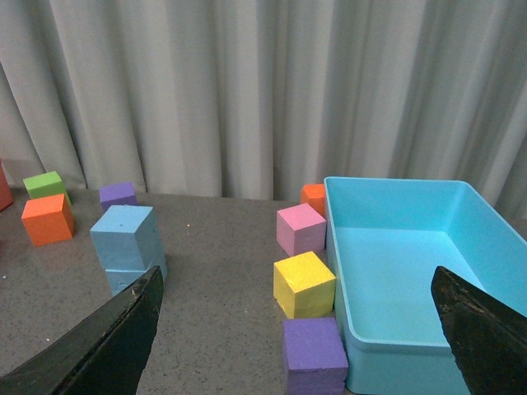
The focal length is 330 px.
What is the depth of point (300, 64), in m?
0.602
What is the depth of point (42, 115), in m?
0.636
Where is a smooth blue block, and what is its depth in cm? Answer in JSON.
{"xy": [125, 234], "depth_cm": 38.8}
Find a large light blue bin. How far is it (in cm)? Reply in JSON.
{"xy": [394, 230], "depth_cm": 59.8}
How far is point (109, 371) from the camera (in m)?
0.074
